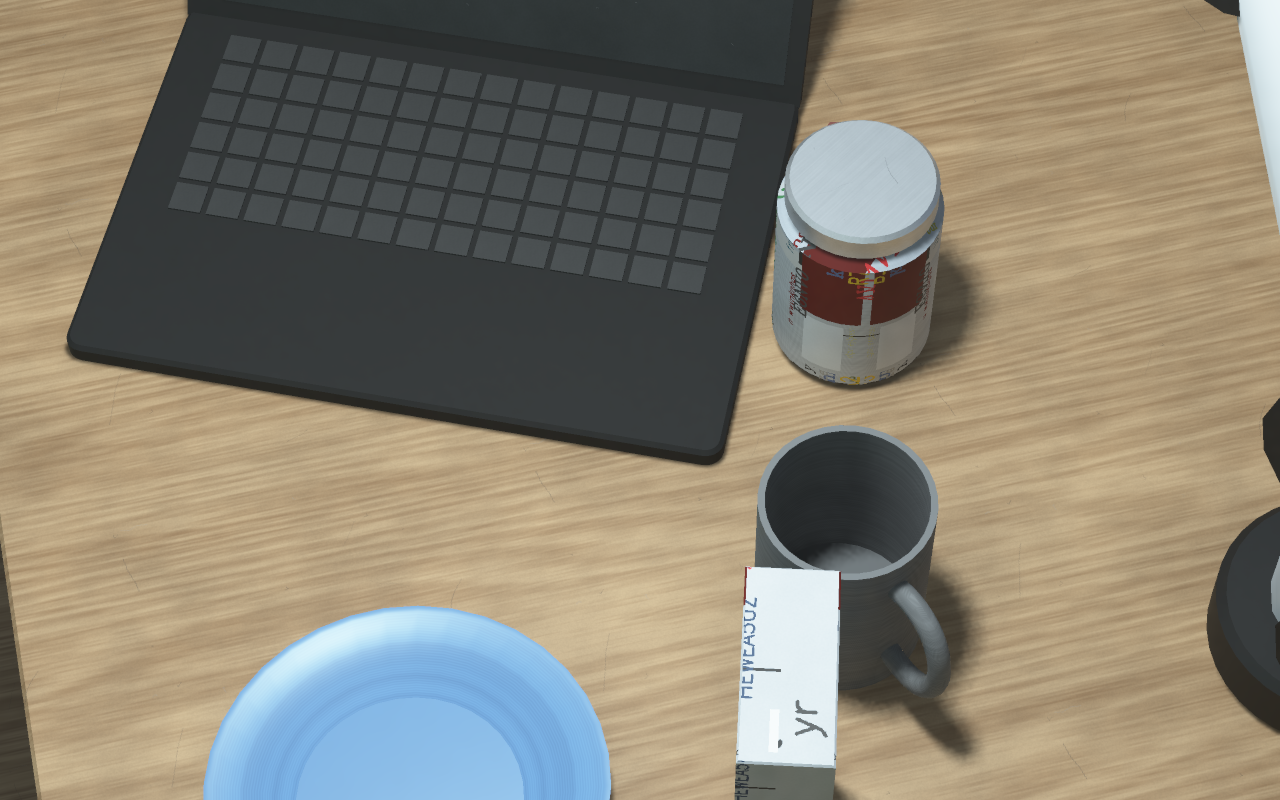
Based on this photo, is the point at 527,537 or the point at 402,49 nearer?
the point at 527,537

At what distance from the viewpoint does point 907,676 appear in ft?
4.102

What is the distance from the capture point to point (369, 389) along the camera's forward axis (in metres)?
1.354

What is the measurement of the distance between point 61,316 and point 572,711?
33.3cm

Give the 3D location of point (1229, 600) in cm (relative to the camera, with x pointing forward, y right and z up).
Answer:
(126.2, 25.6, -8.7)

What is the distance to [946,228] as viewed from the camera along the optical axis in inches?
55.75

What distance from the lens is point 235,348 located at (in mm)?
1368

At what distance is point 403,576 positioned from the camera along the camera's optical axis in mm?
1314

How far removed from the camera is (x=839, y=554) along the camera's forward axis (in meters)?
1.312

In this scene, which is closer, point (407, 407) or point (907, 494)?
point (907, 494)

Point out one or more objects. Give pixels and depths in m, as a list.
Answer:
- box (788, 685): 1.084 m
- mug (855, 528): 1.303 m

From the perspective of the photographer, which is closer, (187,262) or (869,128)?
(869,128)

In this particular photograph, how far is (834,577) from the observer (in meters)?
1.109

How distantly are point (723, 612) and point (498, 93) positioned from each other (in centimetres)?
30.7

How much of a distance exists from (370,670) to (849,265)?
0.276 metres

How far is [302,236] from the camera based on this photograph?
1403 millimetres

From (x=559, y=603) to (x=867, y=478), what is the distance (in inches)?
5.98

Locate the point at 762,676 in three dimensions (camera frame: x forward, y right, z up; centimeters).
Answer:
(108.6, 4.6, -10.3)
